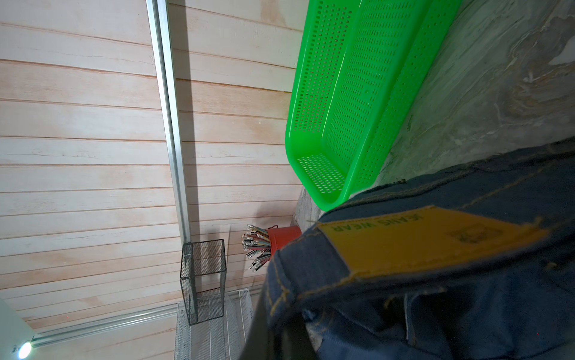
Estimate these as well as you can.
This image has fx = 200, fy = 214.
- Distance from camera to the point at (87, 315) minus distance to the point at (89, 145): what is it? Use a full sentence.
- How much farther the point at (87, 315) is than the point at (89, 145) from the camera: 337mm.
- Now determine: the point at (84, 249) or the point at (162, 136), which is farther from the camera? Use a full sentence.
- As for the point at (84, 249) and the point at (162, 136), the farther away is the point at (84, 249).
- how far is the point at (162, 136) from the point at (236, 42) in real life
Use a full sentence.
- The actual distance between the point at (236, 42) and the point at (162, 136) is close to 265mm.
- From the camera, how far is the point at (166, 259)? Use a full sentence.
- From the viewpoint of this photo, the point at (166, 259) is 738mm away.
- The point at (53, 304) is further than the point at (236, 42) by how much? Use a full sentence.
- Behind the point at (236, 42), at a greater camera distance, sits the point at (53, 304), by 294mm.
